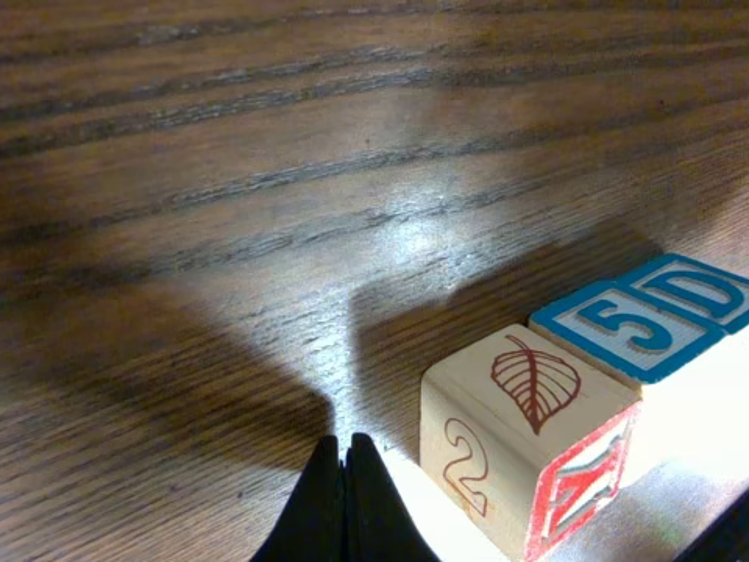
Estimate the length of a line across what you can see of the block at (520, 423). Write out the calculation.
Physical size ≈ 4.1 cm
Edges: (454, 354), (601, 507)
Size in the image = sqrt((601 - 454)^2 + (507 - 354)^2) = 212 px
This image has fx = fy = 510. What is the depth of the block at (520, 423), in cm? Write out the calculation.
Depth = focal length * physical size / size in the image = 510 * 4.1 / 212 = 9.9 cm
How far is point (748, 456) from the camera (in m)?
0.314
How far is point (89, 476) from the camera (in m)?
0.072
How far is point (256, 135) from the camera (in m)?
0.066
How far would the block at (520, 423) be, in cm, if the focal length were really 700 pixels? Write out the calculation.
Depth = focal length * physical size / size in the image = 700 * 4.1 / 212 = 13.5 cm
